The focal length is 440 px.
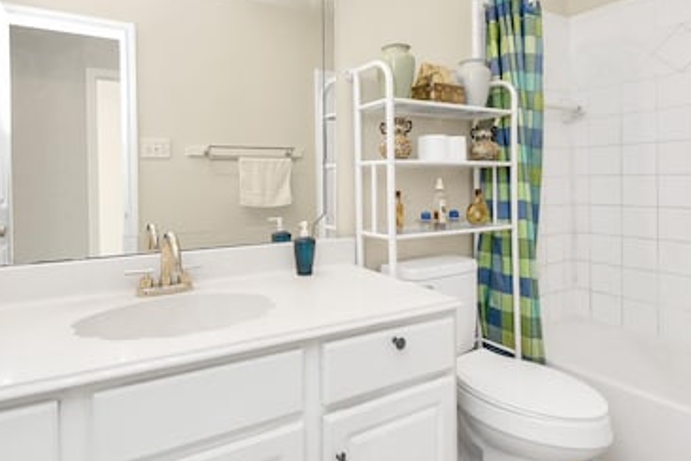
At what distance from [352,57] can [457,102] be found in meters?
0.45

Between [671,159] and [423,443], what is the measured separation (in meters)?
1.84

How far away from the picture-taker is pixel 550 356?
6.86ft

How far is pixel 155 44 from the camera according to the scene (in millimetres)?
1249

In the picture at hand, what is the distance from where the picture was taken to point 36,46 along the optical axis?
42.7 inches

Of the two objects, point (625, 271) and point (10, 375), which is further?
point (625, 271)

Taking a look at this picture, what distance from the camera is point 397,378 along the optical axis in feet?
3.73

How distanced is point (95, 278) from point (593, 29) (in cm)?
262

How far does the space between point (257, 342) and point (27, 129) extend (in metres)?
0.86

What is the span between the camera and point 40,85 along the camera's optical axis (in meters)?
1.10

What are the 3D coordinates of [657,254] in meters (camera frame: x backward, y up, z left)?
(-2.22, -0.09, -1.48)

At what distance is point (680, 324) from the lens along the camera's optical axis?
217 cm

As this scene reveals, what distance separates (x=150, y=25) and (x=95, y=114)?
0.32 m

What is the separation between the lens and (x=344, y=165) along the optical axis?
1673 millimetres

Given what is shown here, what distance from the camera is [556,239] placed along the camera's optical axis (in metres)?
2.45

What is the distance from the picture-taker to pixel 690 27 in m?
2.01

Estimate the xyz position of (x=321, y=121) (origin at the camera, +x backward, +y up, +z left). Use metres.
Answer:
(-1.58, 0.41, 0.09)

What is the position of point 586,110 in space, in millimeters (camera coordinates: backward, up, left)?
(-2402, 668, -1287)

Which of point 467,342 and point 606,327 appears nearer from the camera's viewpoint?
point 467,342

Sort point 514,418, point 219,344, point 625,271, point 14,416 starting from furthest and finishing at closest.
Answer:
point 625,271, point 514,418, point 219,344, point 14,416

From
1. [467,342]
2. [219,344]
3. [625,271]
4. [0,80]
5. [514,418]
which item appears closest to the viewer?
[219,344]

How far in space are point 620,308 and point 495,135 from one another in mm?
1158
